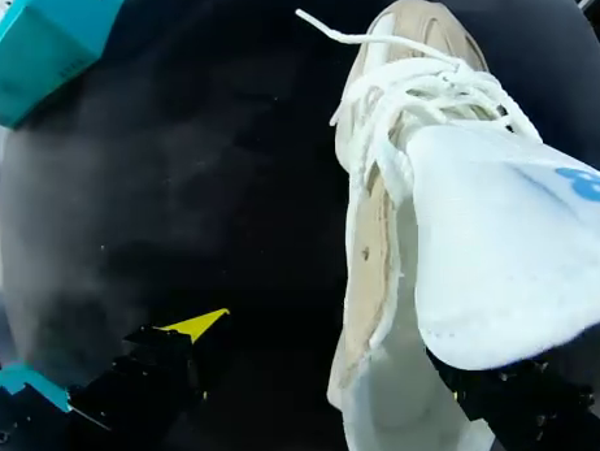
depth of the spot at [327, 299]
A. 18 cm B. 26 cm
A

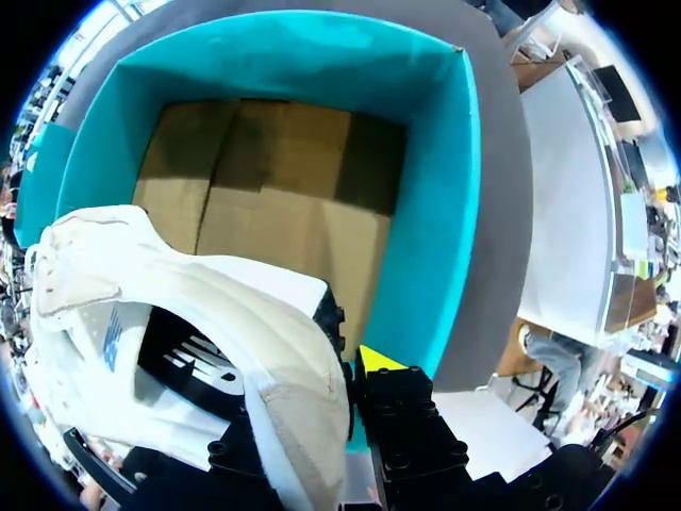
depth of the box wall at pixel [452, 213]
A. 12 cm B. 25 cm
A

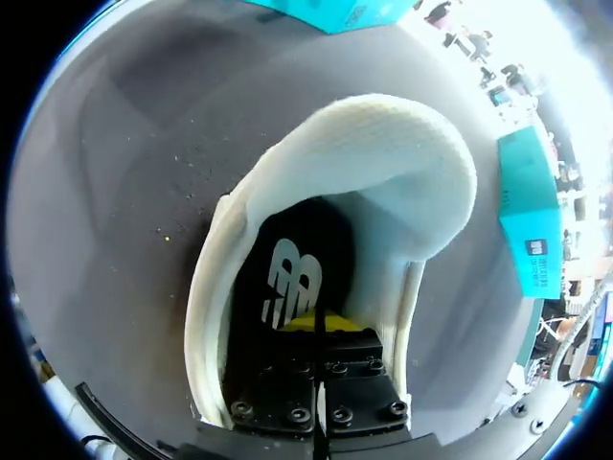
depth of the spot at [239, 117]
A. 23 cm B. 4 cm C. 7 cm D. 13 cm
D

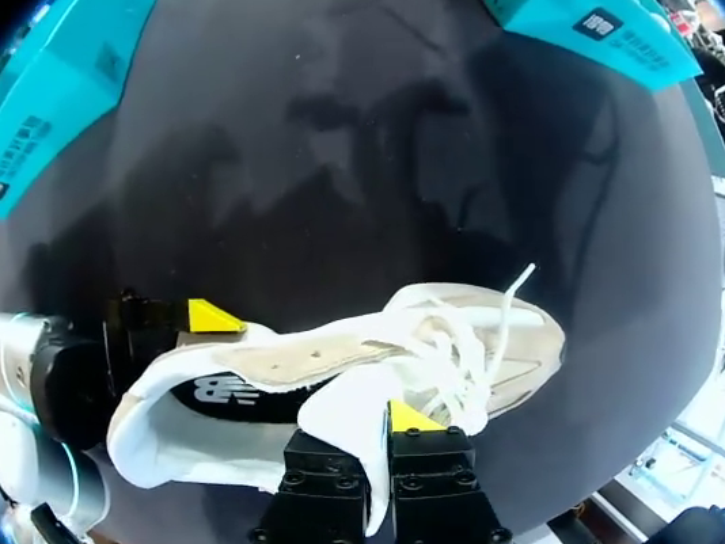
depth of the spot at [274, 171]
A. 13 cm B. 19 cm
B

